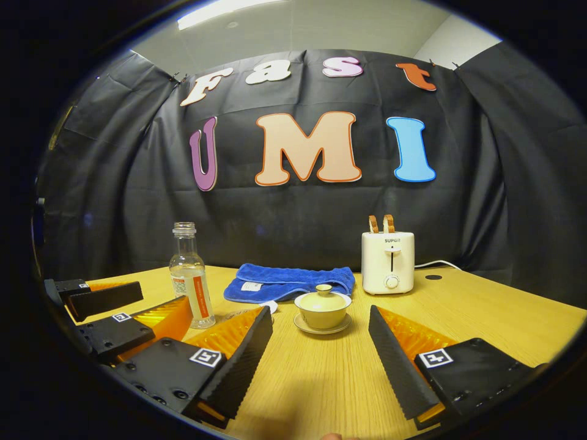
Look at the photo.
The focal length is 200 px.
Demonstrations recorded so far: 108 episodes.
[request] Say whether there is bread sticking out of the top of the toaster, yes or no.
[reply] Yes, there is.
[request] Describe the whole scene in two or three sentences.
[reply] A wooden table holds a clear bottle, a folded blue cloth, a lidded cup on a saucer and a white toaster. Black and orange gripper jaws reach in from the lower part of the view. Behind the table, a black curtain carries colorful letters.
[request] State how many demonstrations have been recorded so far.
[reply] 108 episodes
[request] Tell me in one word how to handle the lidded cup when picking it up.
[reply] Gently
[request] Check: the white toaster at x=387, y=261 nearer than 60 centimeters to camera?
[reply] yep
[request] need distance the teacup at x=323, y=311 to the blue towel at x=289, y=282
[reply] 23.0 centimeters
